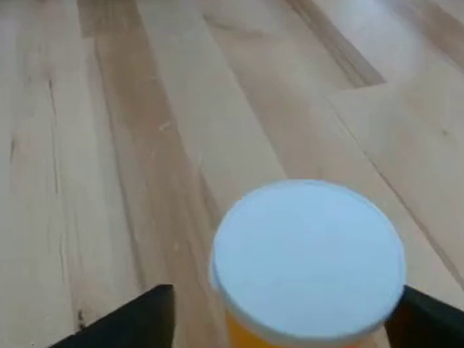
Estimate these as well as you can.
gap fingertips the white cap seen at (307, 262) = 0.02m
